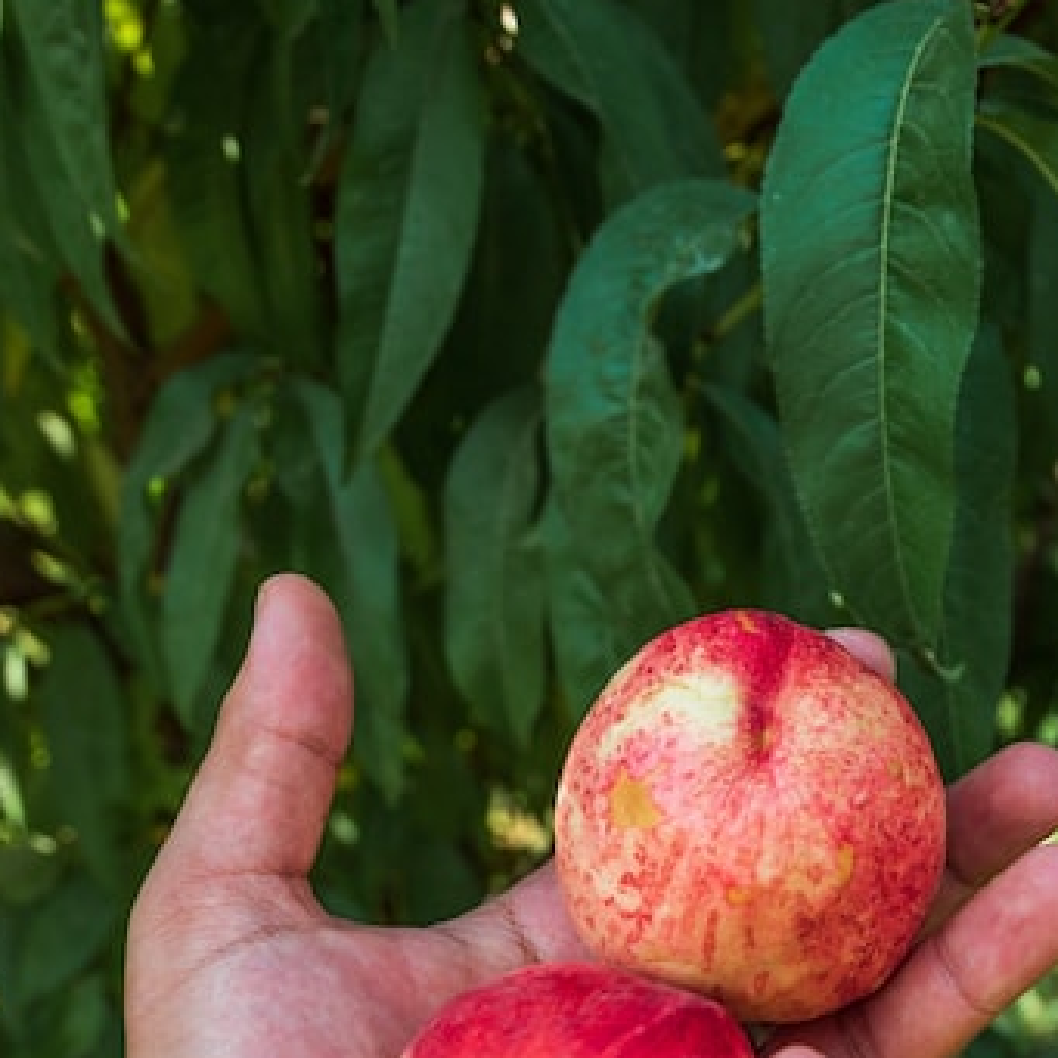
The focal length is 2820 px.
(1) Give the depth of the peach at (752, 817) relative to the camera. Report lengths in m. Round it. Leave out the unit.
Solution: 0.53
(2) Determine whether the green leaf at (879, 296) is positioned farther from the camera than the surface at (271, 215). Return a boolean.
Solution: False
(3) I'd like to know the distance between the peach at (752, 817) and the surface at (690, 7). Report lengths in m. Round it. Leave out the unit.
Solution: 0.18
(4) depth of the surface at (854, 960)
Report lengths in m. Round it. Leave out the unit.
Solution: 0.54
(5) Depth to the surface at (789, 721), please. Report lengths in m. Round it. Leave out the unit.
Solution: 0.53
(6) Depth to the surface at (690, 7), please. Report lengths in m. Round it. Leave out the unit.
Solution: 0.59
